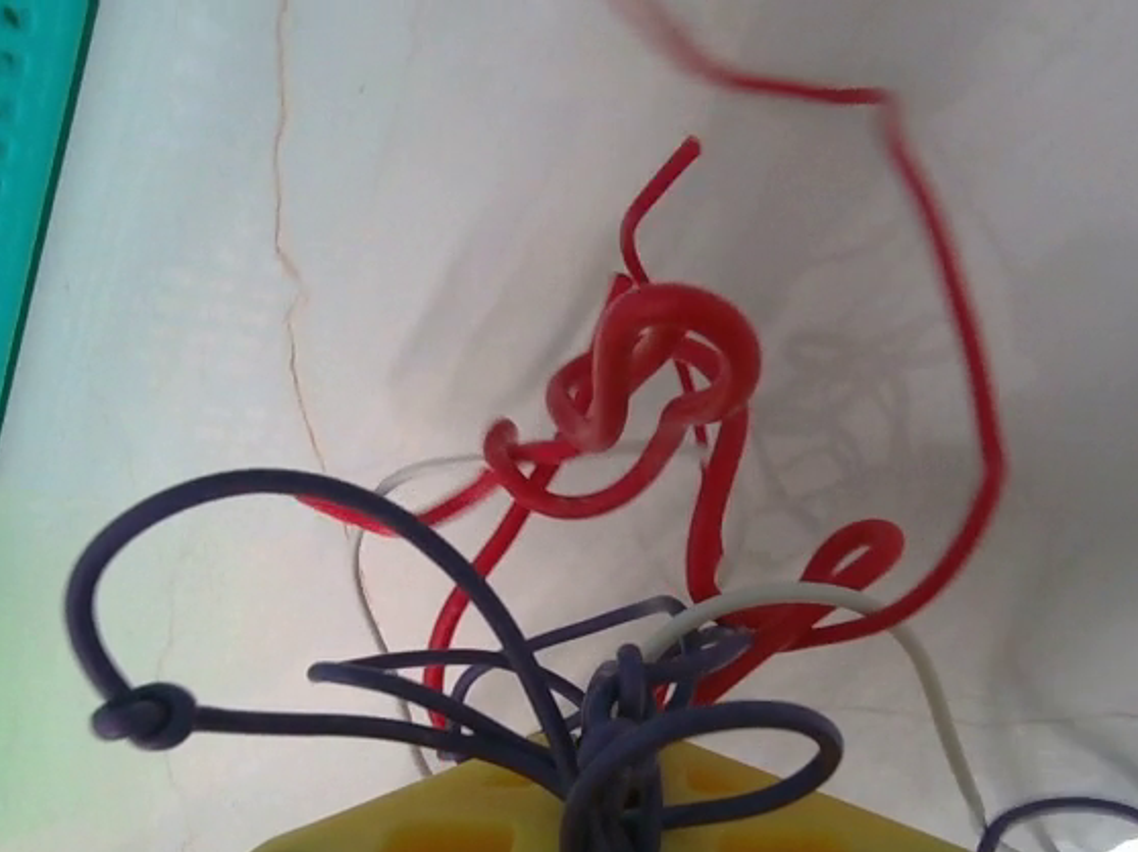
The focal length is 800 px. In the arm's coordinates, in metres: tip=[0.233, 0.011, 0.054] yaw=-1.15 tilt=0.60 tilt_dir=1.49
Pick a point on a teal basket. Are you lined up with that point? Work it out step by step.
Teal basket: pixel (21, 51)
Where the gripper would land if lowered vertically: (738, 665)
Offset right in the picture ≈ -0.174 m
Offset up in the picture ≈ 0.114 m
Picture right, in the arm's axes = (cos(yaw), sin(yaw)) = (cos(-1.15), sin(-1.15)) = (0.408, -0.913)
Picture up, in the arm's axes = (-sin(yaw), cos(yaw)) = (0.913, 0.408)
Move = offset right × picture right + offset up × picture up = -0.174 × (0.408, -0.913) + 0.114 × (0.913, 0.408) = (0.033, 0.205) m
Goal = tip + move = (0.233, 0.011) + (0.033, 0.205) = (0.266, 0.216) m
Distance to move = √(0.033² + 0.205²) = 0.208 m
Lined up (within 0.02 m)? 0.208 ≥ 0.02, so no
